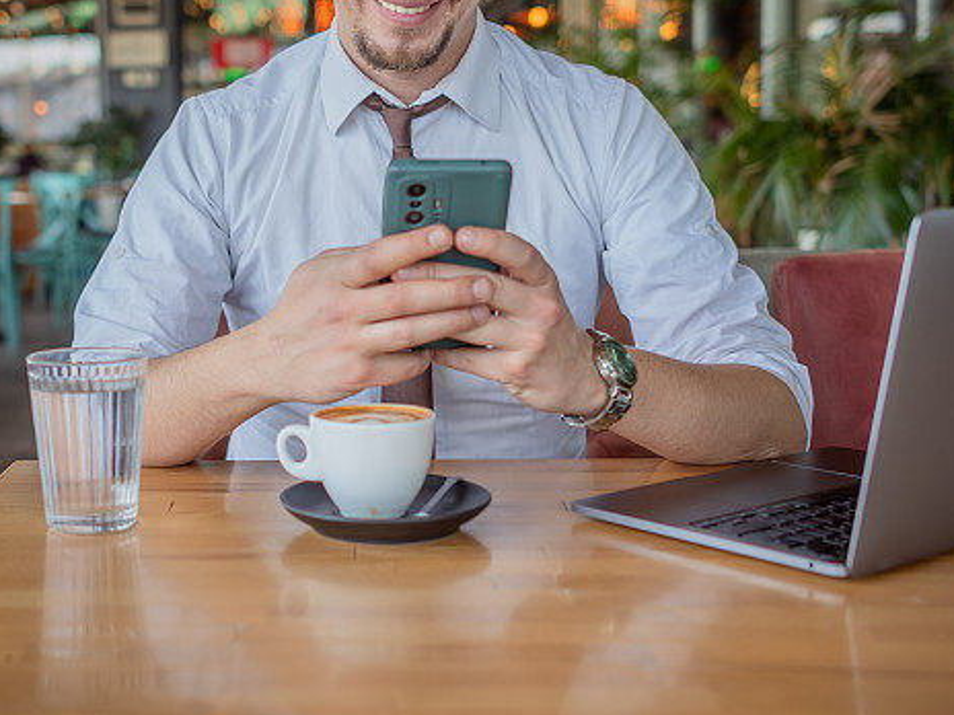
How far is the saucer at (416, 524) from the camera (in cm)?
101.9
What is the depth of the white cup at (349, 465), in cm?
102.4
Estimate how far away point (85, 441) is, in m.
1.057
